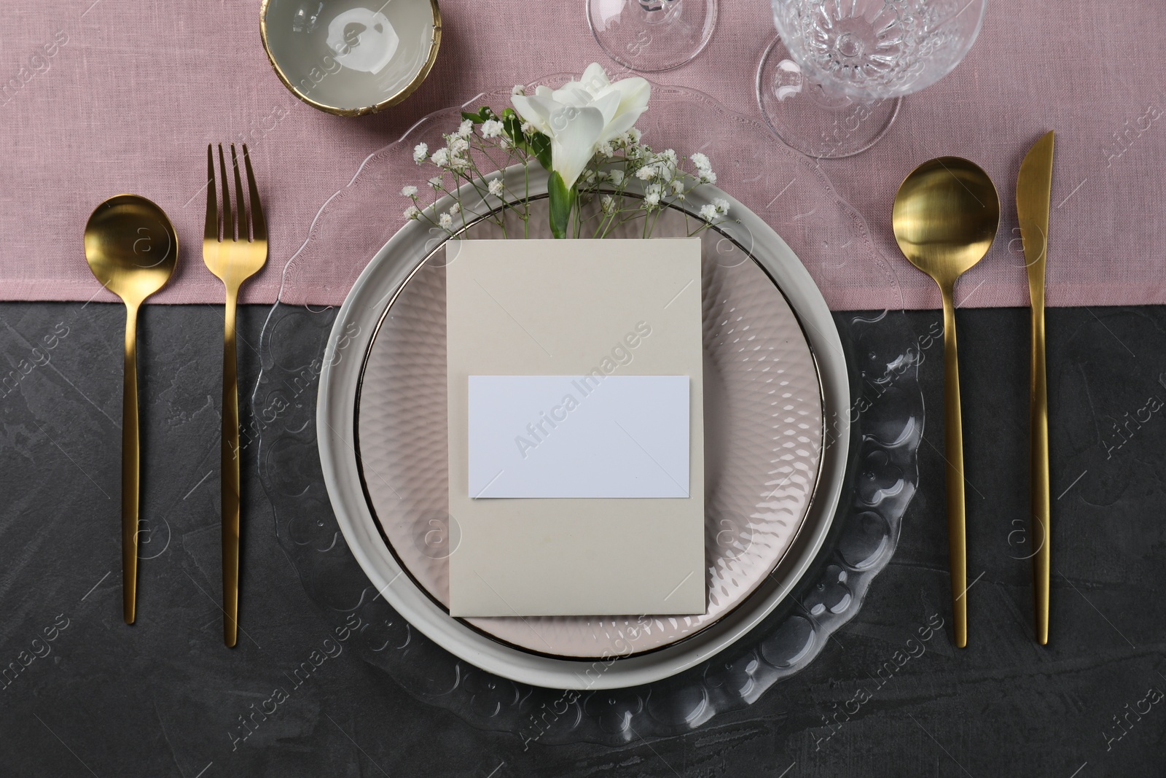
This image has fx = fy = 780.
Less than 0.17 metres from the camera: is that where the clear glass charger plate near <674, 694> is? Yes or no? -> No
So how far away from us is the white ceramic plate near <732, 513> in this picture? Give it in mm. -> 319 millimetres
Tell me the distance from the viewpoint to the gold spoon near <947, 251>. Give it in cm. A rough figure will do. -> 35 centimetres
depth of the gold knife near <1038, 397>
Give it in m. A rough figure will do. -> 0.35 metres
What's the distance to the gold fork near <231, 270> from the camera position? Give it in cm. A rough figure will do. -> 34 centimetres
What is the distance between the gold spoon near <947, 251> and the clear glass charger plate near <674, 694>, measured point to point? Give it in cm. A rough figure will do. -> 23 centimetres
